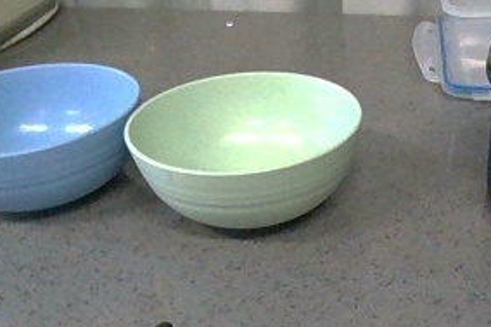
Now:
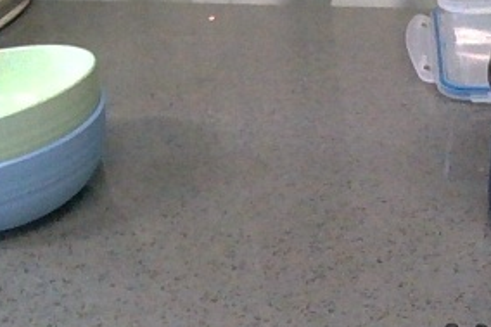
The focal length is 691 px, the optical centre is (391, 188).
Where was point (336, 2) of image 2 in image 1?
[347, 10]
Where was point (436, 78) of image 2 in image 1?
[440, 78]
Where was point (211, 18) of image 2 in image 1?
[229, 24]
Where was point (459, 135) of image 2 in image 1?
[461, 129]
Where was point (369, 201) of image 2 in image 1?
[377, 186]
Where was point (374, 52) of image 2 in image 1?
[383, 55]
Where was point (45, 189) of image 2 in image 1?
[86, 169]
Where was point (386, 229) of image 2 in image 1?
[393, 209]
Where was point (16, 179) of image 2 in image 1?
[62, 159]
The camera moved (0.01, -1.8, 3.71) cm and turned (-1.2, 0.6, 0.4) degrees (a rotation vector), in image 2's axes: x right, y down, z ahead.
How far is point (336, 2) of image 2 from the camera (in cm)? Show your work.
Match in image 1: (347, 10)
Lens distortion: small
Without the rotation = (347, 10) rotated by (1.2, -0.6, -0.4) degrees = (338, -5)
Shift in y = -5 − 2 = -7 px, too small to triangulate
Depth ≈ 72.4 cm
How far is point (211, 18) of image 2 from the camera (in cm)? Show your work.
Match in image 1: (229, 24)
Lens distortion: small
Without the rotation = (229, 24) rotated by (1.2, -0.6, -0.4) degrees = (219, 9)
Shift in y = 9 − 18 = -9 px, too small to triangulate
Depth ≈ 69.9 cm
